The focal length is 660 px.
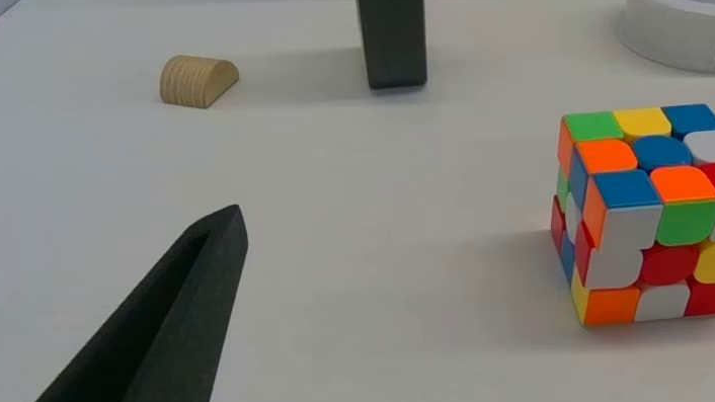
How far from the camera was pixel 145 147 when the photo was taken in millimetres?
353

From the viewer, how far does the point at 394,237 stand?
0.274m

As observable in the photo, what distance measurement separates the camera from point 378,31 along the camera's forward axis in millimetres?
345

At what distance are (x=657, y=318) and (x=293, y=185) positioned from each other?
0.171 m

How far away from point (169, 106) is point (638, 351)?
11.18 inches

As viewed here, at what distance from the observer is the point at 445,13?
44.9 centimetres

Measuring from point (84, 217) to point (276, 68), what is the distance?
0.152 metres

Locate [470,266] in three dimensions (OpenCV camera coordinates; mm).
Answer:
(45, 26, 256)

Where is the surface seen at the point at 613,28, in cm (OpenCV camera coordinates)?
(16.5, -11.1, 40.9)

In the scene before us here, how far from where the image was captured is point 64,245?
0.971ft

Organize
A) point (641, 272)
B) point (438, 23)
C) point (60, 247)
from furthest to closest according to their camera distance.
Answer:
point (438, 23), point (60, 247), point (641, 272)

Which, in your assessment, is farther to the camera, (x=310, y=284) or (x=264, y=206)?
(x=264, y=206)

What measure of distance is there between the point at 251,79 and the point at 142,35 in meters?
0.113

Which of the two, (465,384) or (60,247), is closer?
(465,384)

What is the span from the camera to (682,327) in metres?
0.218

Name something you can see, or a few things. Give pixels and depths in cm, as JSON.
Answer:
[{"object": "puzzle cube", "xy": [654, 211], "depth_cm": 19.1}]

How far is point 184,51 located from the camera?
1.456ft

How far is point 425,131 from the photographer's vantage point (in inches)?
13.24
